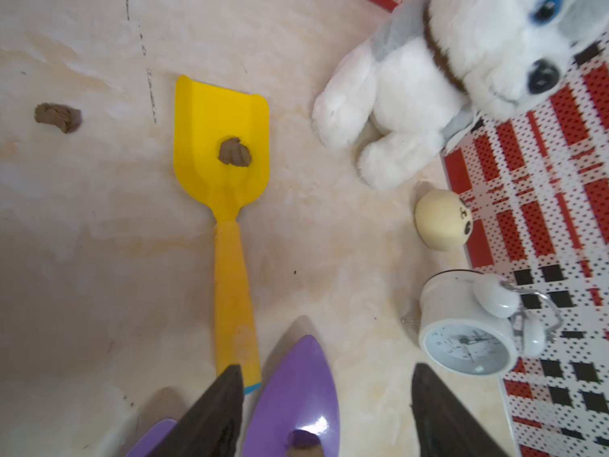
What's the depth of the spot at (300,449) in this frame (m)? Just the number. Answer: 0.184
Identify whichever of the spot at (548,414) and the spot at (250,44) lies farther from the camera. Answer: spot at (548,414)
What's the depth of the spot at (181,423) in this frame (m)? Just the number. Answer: 0.071
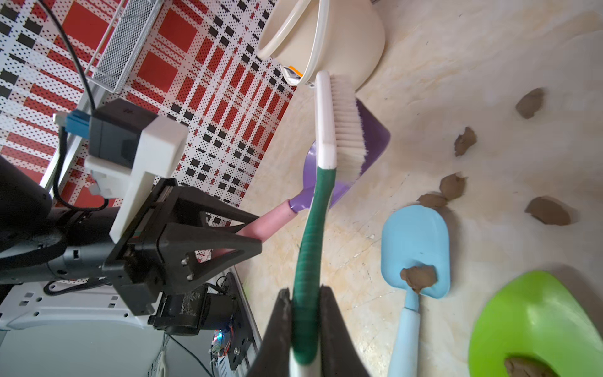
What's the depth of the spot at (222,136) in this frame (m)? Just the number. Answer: 0.665
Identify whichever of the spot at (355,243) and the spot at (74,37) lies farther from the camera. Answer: spot at (74,37)
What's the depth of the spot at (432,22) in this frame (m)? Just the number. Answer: 0.344
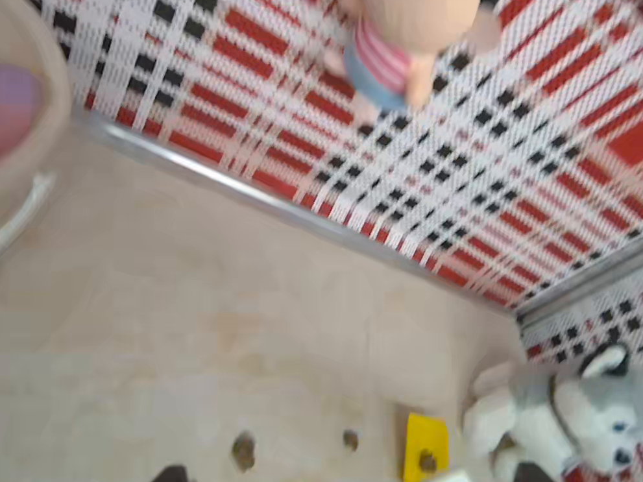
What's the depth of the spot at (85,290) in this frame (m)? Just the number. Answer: 0.406
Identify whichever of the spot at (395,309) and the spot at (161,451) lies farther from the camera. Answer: spot at (395,309)
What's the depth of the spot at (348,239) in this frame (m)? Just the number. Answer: 0.656
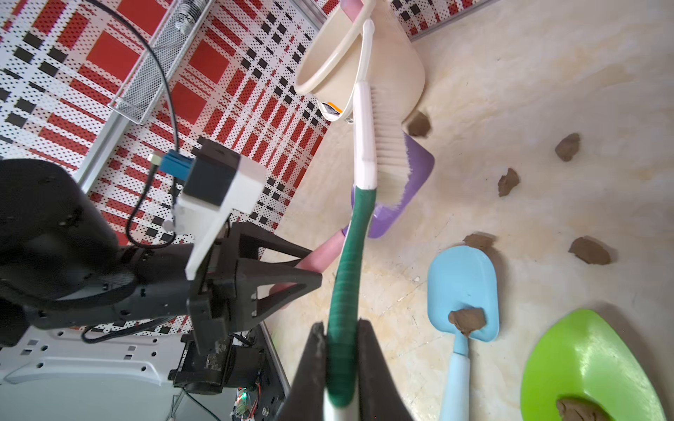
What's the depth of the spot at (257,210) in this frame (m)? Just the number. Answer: 0.718
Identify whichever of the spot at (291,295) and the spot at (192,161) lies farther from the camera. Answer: spot at (291,295)
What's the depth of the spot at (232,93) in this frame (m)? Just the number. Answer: 0.623
